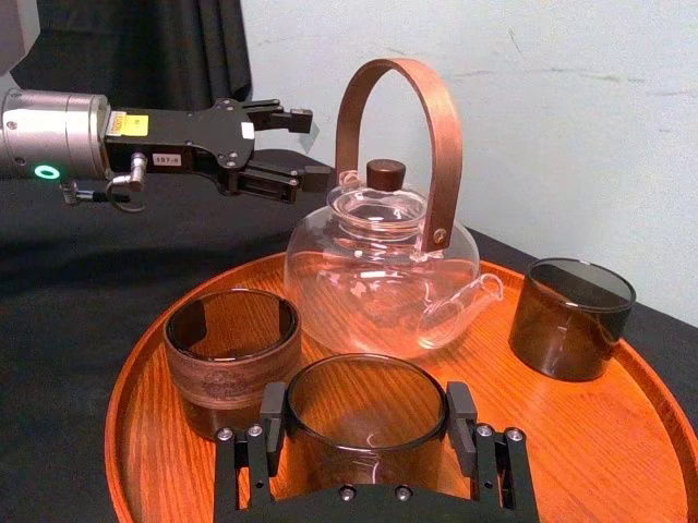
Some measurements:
<question>For this image, is the surface at (179,126) less than 10 centimeters away from the camera?
Options: Yes | No</question>
<answer>No</answer>
<question>Compute the depth of the surface at (608,114) in camera coordinates.
Options: 75.5 centimeters | 37.6 centimeters</question>
<answer>37.6 centimeters</answer>
<question>Could you tell me how far apart the surface at (332,449) and the surface at (52,447) really are?
Options: 29.8 centimeters | 17.3 centimeters</question>
<answer>17.3 centimeters</answer>
<question>In terms of distance from the camera, does the surface at (22,350) exceed the surface at (52,447)?
Options: No | Yes</question>
<answer>Yes</answer>
<question>What's the distance to the surface at (541,445) from the camera position?
Options: 92.0 centimeters | 12.0 centimeters | 46.7 centimeters | 23.7 centimeters</question>
<answer>23.7 centimeters</answer>
<question>Please report the distance between the lens and the surface at (332,449).
Options: 4.9 centimeters | 15.4 centimeters | 8.7 centimeters</question>
<answer>15.4 centimeters</answer>
